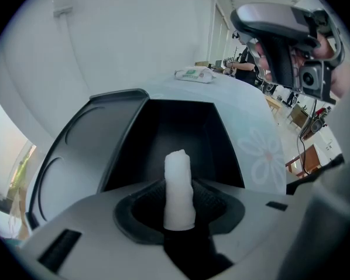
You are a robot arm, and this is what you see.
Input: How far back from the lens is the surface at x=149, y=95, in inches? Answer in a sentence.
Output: The distance between the lens and the surface at x=149, y=95 is 10.8 in.
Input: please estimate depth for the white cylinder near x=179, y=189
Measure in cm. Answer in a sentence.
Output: From the viewpoint of this photo, the white cylinder near x=179, y=189 is 9.0 cm away.
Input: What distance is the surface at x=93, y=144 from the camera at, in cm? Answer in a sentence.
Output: The surface at x=93, y=144 has a depth from the camera of 7.9 cm.
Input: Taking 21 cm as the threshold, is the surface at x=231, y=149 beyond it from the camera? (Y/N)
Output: N
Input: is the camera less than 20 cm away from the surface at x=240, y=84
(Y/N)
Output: N
